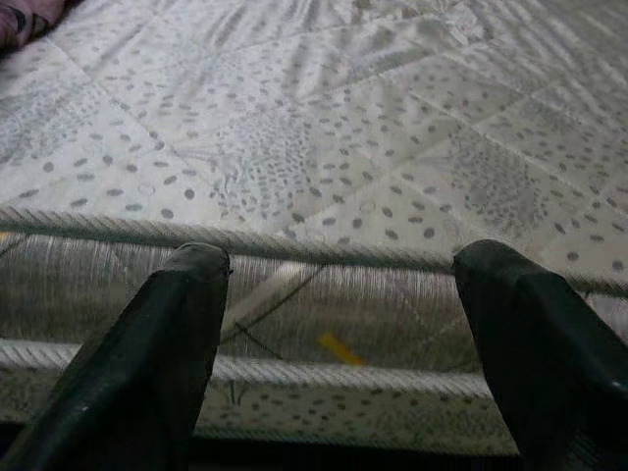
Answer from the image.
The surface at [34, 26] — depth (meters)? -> That's 0.312 m.
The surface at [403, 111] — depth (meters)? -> That's 0.308 m.
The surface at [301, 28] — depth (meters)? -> That's 0.396 m.
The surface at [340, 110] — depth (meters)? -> That's 0.298 m.
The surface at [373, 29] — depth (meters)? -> That's 0.418 m.
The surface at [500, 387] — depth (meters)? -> That's 0.081 m.
